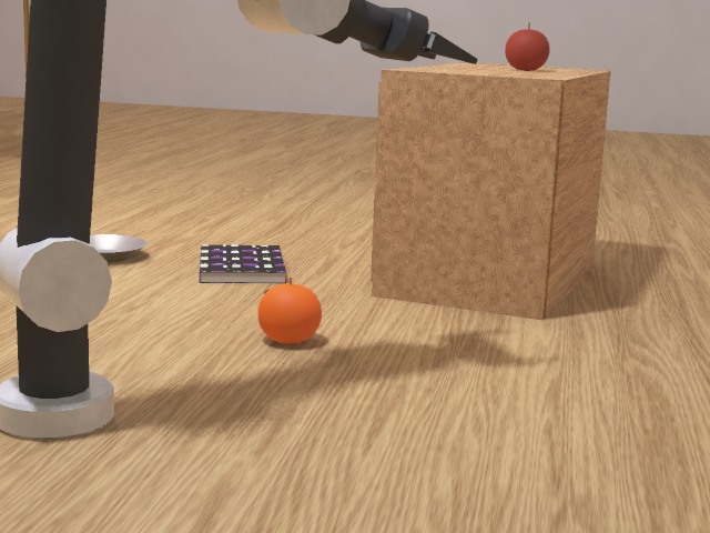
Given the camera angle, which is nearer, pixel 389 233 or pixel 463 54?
pixel 463 54

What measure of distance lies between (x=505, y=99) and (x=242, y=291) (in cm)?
48.7

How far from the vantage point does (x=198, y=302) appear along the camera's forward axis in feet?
5.077

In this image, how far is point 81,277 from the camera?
1.024 meters

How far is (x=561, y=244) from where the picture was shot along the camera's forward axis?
1.581 m

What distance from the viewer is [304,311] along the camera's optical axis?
1.336 metres

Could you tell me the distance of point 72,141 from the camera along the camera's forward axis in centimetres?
100.6

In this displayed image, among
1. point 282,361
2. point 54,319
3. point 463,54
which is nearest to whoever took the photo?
point 54,319

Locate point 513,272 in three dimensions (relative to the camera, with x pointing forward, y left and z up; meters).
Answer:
(1.527, -0.227, -0.009)

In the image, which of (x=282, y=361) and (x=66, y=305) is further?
(x=282, y=361)

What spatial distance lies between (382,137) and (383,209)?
0.352ft

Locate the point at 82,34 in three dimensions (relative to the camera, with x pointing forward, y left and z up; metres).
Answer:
(0.989, 0.254, 0.216)

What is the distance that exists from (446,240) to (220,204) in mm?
893

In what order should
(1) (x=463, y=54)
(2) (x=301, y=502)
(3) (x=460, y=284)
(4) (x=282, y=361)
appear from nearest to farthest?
(2) (x=301, y=502), (1) (x=463, y=54), (4) (x=282, y=361), (3) (x=460, y=284)

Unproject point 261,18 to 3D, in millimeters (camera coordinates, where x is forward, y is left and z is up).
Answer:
(1160, 102, 271)

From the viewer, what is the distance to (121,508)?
0.904m

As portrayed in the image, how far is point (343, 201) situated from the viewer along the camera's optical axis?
2.433m

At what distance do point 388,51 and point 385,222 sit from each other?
1.423 feet

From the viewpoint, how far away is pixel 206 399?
1.165 metres

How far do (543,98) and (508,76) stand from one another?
0.252ft

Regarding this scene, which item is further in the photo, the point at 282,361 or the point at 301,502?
the point at 282,361

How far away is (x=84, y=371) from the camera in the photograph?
1.073 m

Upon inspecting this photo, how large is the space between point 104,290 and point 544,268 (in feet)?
2.284
